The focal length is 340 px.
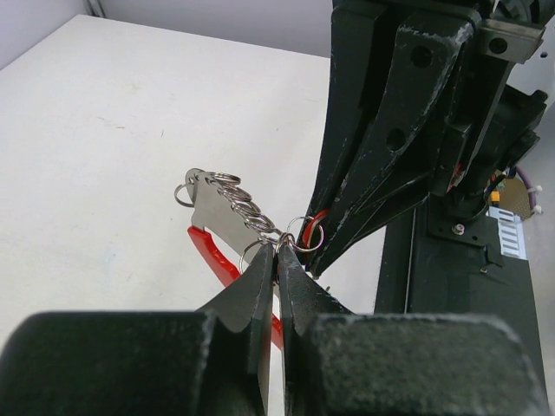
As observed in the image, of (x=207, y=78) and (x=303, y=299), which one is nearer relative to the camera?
(x=303, y=299)

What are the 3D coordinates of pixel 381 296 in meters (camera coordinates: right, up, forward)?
(0.111, -0.091, 0.370)

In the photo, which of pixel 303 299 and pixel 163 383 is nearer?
pixel 163 383

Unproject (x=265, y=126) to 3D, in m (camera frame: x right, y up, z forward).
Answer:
(-0.020, 0.132, 0.522)

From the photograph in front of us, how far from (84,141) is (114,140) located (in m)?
0.044

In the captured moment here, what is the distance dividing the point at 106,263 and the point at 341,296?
0.268 m

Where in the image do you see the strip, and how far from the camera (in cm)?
(217, 212), 16.9 cm

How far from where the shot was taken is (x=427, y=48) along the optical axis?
119mm

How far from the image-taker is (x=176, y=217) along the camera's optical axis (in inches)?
16.71

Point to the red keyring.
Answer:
[212,253]

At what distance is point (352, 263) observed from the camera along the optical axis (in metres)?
0.392

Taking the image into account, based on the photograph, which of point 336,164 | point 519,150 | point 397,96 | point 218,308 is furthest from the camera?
point 519,150

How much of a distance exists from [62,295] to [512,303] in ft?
1.588

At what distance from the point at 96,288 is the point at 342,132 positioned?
334 millimetres

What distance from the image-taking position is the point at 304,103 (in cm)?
55.5

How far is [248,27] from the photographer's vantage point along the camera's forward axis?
2.252 feet

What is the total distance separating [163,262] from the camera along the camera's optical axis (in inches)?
15.33

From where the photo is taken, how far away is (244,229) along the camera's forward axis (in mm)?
161

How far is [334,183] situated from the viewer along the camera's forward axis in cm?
16.6
